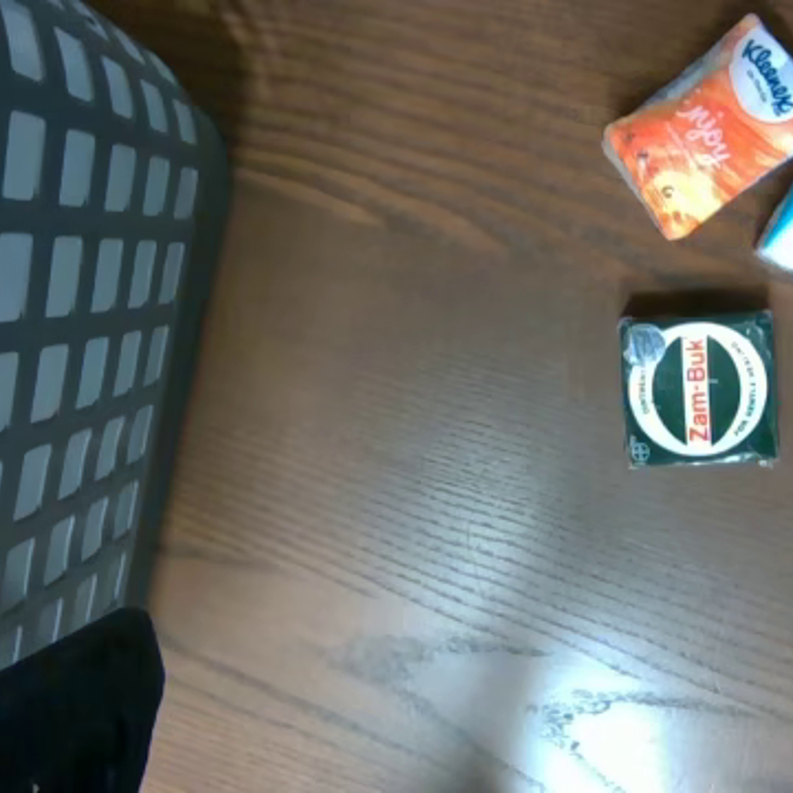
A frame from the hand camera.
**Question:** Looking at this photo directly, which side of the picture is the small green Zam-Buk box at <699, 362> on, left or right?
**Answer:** right

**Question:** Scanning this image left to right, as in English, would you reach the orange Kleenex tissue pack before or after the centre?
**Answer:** after

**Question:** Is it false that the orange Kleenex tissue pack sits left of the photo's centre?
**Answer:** yes

